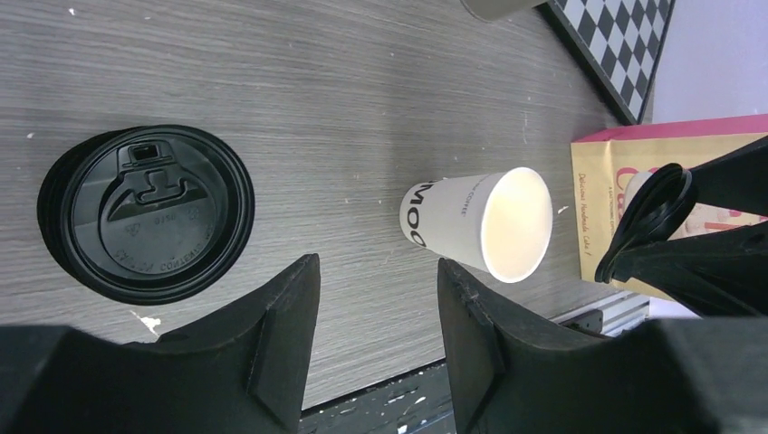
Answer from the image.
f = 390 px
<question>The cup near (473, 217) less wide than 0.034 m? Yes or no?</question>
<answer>no</answer>
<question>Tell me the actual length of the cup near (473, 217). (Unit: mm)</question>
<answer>approximately 119 mm</answer>
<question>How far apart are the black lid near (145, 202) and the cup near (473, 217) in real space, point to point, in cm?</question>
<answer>approximately 20.3 cm</answer>
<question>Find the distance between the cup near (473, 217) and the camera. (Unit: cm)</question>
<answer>approximately 28.1 cm</answer>
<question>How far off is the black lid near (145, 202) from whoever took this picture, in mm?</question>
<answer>approximately 194 mm</answer>
